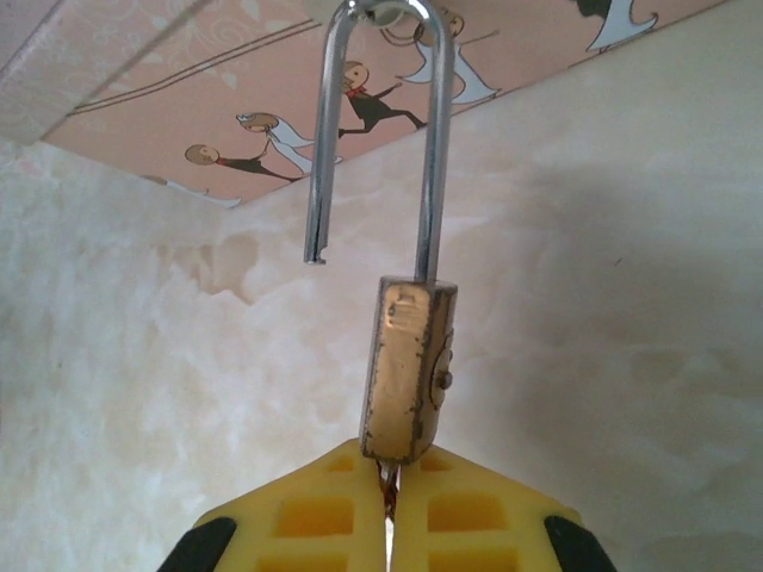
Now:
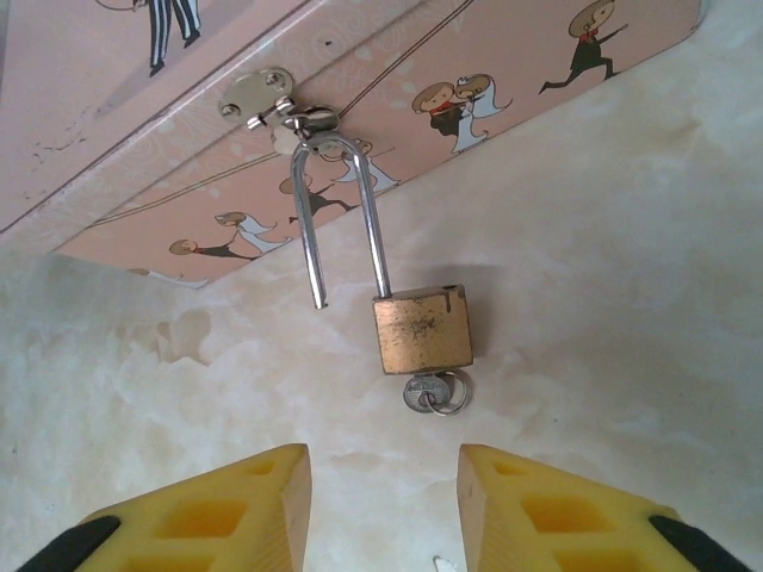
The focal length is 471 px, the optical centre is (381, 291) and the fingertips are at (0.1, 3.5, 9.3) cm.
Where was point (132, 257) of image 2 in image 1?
[143, 161]
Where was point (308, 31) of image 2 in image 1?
out of view
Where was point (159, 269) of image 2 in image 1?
[178, 180]
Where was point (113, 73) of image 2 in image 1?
out of view
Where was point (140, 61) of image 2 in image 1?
out of view
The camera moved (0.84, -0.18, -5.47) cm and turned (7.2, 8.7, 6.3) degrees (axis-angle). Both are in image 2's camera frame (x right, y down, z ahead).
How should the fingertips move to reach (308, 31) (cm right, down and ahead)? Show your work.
Match in image 1: out of view, so can't triangulate
Depth ≈ 11.2 cm
Right of the camera = (x - centre x) · depth / focal length = (308 - 381) · 11.2 / 471 = -1.7 cm
Down from the camera = (y - centre y) · depth / focal length = (31 - 291) · 11.2 / 471 = -6.2 cm
From the fingertips = (right, down, depth) - fingertips = (-1.7, -6.2, 11.2) - (0.1, 3.5, 9.3) = (-1.8, -9.7, 1.9) cm
If I closed now, would that point be between the fingertips? no
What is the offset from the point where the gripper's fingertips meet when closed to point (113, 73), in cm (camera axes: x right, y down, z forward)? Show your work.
Match in image 1: out of view, so can't triangulate
Depth ≈ 14.7 cm
Right of the camera ≈ -8.5 cm
Down from the camera ≈ -6.9 cm
From the fingertips = (right, down, depth) - fingertips = (-8.5, -6.9, 14.7) - (0.1, 3.5, 9.3) = (-8.6, -10.4, 5.4) cm
If I closed now, would that point be between the fingertips? no
